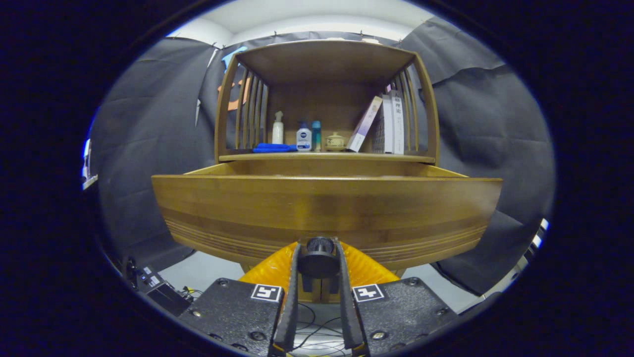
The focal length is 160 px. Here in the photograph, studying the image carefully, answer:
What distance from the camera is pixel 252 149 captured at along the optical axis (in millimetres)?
508

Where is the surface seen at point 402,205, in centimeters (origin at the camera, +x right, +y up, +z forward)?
(7.6, -2.6, 13.5)

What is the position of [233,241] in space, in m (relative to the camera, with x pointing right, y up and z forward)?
(-0.105, -0.083, 0.155)

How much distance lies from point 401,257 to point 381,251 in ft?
0.11

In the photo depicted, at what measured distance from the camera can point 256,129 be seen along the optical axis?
1.776 feet

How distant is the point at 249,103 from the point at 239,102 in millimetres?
63

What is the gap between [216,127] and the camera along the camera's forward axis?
30.6cm

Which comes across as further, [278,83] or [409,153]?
[278,83]

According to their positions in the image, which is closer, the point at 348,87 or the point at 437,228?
the point at 437,228

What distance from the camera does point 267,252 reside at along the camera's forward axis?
0.15 meters

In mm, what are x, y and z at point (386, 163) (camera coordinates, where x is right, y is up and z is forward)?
(149, 46, 347)

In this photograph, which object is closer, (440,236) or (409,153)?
(440,236)

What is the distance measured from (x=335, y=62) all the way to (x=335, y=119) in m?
0.28

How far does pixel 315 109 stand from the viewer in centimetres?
61.0

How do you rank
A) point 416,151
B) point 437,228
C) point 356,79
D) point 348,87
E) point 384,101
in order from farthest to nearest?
point 348,87 > point 356,79 > point 384,101 > point 416,151 > point 437,228

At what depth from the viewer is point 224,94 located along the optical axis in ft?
0.95

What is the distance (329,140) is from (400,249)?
19.82 inches

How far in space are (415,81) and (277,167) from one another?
3.964 ft

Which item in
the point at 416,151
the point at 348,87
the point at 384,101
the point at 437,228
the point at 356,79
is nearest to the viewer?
the point at 437,228

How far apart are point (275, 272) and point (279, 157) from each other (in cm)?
27.8

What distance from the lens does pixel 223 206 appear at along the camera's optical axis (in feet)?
0.47

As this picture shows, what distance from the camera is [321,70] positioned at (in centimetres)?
45.4

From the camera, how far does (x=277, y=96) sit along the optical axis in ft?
1.95
